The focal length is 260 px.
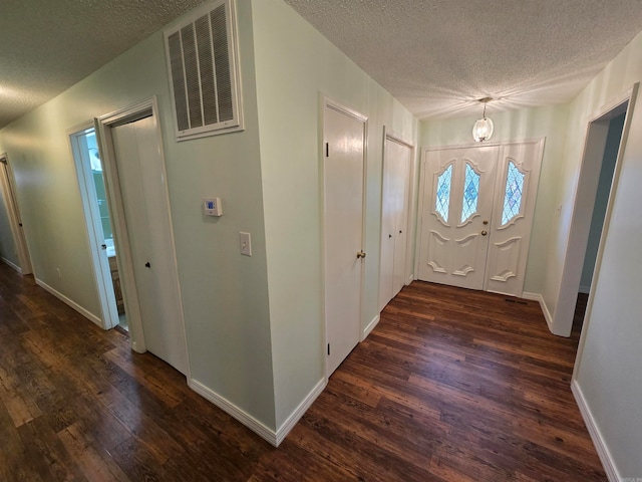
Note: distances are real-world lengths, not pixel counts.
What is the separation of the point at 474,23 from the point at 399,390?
2.37m

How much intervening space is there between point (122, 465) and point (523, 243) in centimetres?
426

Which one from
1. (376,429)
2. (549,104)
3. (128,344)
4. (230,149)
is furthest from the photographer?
(549,104)

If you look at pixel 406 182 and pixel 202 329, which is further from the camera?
pixel 406 182

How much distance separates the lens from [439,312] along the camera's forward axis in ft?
10.2

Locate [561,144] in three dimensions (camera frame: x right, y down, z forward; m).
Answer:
(2.72, -1.10, 2.99)

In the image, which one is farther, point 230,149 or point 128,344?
point 128,344

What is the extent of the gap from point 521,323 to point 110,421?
146 inches

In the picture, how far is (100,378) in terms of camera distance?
6.82 ft

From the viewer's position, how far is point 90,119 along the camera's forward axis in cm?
205

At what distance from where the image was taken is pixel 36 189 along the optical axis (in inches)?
122

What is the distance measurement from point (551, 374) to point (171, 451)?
108 inches

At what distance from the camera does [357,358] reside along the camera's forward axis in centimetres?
231

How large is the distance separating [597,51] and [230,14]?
2.32 metres

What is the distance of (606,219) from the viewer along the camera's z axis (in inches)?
66.9

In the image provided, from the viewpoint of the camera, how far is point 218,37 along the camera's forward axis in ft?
4.00

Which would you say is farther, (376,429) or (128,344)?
(128,344)

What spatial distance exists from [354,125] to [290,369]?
5.75ft

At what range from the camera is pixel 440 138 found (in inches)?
141

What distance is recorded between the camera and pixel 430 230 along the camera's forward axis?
3.87 m

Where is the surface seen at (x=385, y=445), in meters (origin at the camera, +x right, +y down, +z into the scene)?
(0.38, 1.19, 1.54)

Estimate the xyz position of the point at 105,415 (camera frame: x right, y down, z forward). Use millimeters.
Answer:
(-1429, 1156, 1750)

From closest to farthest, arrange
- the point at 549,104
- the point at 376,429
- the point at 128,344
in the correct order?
the point at 376,429 < the point at 128,344 < the point at 549,104
